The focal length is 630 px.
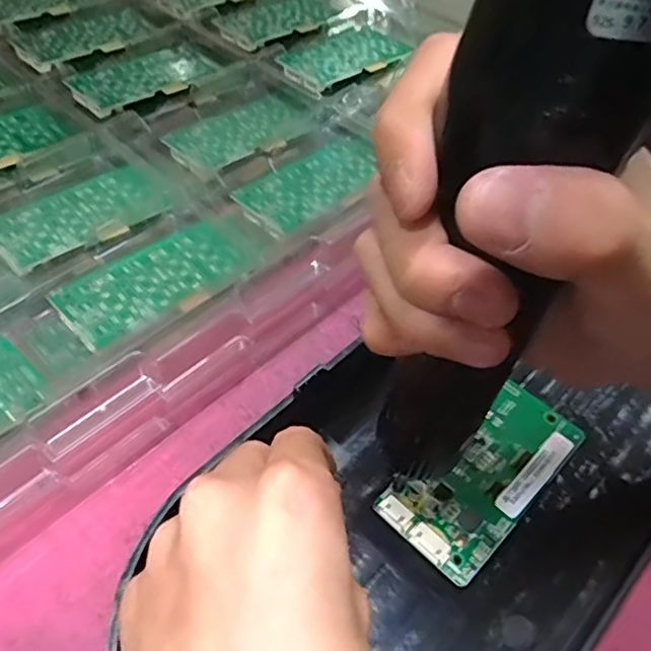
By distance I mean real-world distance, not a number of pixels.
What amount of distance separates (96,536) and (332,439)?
10.6 cm

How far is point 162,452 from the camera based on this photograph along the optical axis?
28.3 centimetres

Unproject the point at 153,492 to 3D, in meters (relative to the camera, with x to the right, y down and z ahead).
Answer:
(-0.074, 0.072, 0.273)

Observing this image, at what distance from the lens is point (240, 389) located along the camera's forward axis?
30.1 centimetres

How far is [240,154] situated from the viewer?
38.2 cm

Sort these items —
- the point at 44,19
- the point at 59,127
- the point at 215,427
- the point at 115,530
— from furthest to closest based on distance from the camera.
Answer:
the point at 44,19 → the point at 59,127 → the point at 215,427 → the point at 115,530

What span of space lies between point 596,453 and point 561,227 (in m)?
0.202

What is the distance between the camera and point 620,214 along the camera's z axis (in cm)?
11.8

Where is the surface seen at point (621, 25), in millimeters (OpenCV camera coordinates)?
(49, -50, 105)

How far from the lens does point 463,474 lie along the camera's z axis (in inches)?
10.76

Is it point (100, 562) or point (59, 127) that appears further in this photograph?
point (59, 127)

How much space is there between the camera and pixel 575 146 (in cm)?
13.3

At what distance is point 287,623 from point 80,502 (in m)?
0.144

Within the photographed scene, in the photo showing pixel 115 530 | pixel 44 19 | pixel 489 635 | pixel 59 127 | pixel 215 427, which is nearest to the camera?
pixel 489 635

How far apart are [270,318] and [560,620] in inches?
6.94

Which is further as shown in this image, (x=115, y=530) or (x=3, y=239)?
(x=3, y=239)

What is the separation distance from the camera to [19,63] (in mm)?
420

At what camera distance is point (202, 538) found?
0.167 m

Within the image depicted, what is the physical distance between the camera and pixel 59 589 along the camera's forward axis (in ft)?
0.807

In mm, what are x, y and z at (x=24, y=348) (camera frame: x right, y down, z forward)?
(-140, 11, 295)

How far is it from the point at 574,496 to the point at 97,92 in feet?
1.153

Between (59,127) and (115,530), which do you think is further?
(59,127)

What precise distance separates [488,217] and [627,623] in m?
0.209
